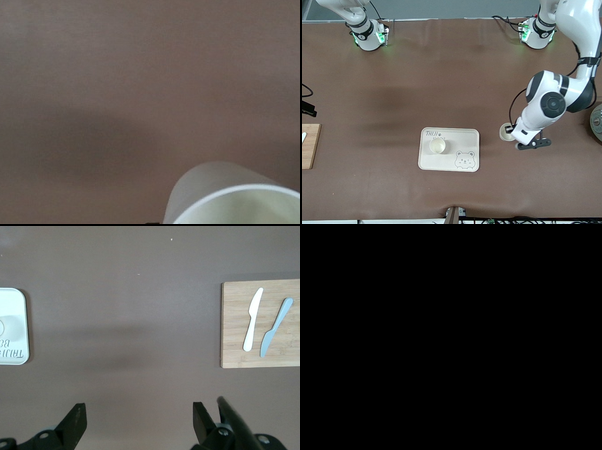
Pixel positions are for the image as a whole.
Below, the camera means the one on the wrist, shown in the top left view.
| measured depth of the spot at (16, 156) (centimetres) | 35.3 |
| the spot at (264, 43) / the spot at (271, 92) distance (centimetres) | 4.6 |
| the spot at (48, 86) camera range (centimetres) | 33.9 |
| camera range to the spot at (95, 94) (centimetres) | 33.6 |
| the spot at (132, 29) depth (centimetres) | 32.3 |
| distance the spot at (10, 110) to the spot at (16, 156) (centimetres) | 4.6 |
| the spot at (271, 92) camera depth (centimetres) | 31.9 |
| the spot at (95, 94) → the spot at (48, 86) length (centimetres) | 4.5 |
